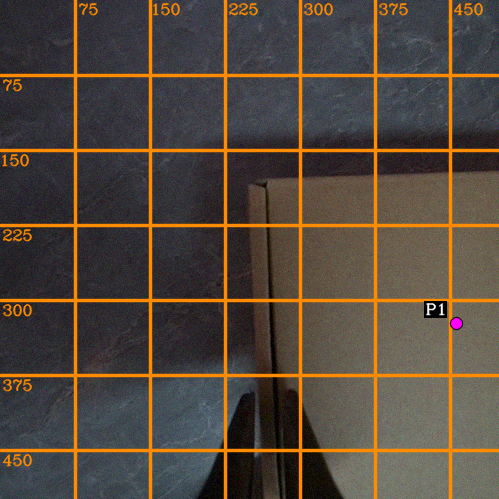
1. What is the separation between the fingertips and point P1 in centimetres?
7.6 centimeters
